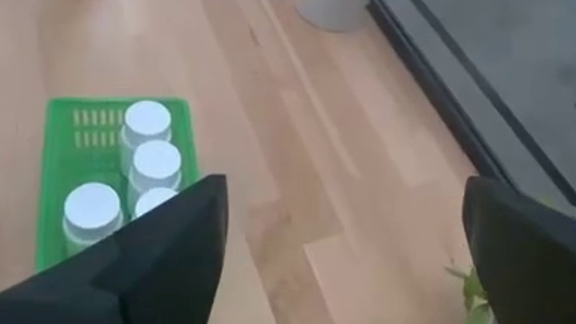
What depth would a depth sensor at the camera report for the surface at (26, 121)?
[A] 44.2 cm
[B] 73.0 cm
A
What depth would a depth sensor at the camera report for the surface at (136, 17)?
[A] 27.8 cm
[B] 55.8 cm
B
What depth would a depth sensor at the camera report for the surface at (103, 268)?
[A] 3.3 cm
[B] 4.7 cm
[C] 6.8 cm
C
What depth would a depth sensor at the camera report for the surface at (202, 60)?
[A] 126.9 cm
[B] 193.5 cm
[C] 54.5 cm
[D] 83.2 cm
C
